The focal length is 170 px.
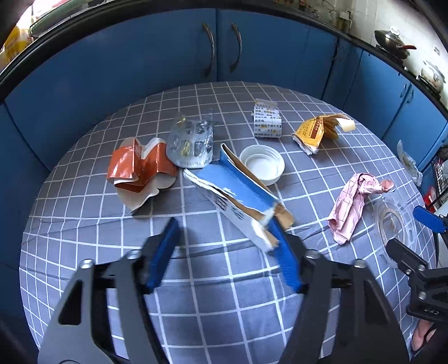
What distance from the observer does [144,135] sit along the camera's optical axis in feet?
0.606

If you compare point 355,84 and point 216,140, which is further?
point 355,84

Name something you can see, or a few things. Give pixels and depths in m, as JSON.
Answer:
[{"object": "orange wrapper", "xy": [137, 167], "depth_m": 0.117}, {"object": "white cap", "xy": [261, 165], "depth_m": 0.155}, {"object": "torn blue-and-white carton", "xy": [234, 196], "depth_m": 0.110}, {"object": "small printed box", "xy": [266, 123], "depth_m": 0.169}, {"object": "checked table", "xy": [84, 223], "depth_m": 0.118}, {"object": "yellow packet", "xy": [316, 134], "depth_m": 0.160}]

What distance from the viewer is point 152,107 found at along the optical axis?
0.219 meters

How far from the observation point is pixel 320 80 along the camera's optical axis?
642 mm

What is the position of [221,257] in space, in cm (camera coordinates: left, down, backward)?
(0.1, 5.4, -11.2)

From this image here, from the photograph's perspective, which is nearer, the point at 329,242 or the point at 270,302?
the point at 270,302

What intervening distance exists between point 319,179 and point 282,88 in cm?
19.5

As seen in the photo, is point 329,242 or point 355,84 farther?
point 355,84

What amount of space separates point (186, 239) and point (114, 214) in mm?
70

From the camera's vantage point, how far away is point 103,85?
0.586 feet

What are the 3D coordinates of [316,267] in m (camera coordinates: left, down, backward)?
(-0.043, 0.040, -0.064)

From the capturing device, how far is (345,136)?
0.196m

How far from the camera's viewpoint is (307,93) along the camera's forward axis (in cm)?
63.1

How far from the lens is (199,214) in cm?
13.1

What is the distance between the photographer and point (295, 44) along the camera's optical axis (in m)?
0.365

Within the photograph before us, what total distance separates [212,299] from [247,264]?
0.116 feet

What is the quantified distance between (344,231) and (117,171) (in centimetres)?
19.0
